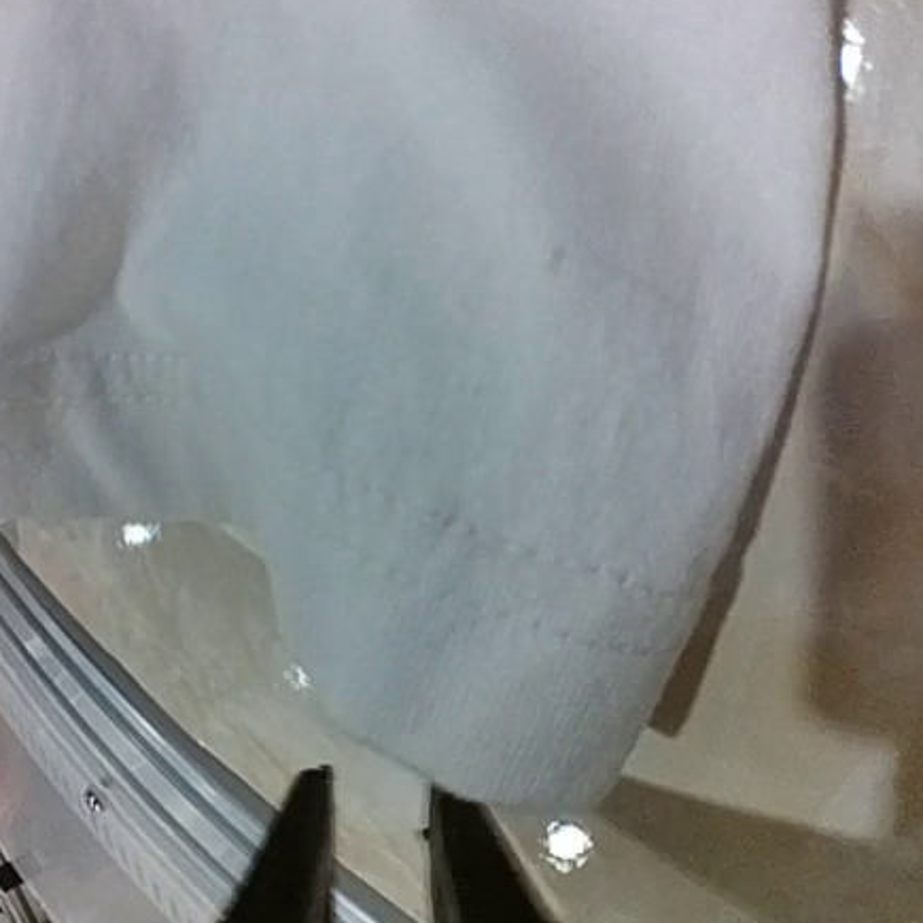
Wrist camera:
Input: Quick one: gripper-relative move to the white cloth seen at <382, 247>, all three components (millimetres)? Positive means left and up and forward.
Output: 0, 73, 11
